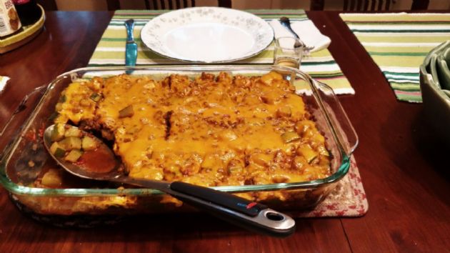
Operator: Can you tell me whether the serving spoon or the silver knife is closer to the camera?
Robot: Comparing the serving spoon with the silver knife, the nearer to the camera is the serving spoon.
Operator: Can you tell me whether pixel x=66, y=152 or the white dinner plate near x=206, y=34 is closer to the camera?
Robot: Comparing pixel x=66, y=152 with the white dinner plate near x=206, y=34, the nearer to the camera is pixel x=66, y=152.
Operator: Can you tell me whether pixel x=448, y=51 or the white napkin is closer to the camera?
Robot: Comparing pixel x=448, y=51 with the white napkin, the nearer to the camera is pixel x=448, y=51.
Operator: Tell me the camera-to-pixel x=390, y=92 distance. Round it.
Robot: Pixel x=390, y=92 is at a depth of 0.94 m.
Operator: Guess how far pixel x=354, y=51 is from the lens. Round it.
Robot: The range from the camera to pixel x=354, y=51 is 1.05 m.
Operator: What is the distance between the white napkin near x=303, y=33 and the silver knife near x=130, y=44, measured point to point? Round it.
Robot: Measured in 3D, the distance from the white napkin near x=303, y=33 to the silver knife near x=130, y=44 is 0.33 m.
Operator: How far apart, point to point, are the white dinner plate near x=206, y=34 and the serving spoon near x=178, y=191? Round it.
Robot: The serving spoon near x=178, y=191 lies at a distance from the white dinner plate near x=206, y=34 of about 0.48 m.
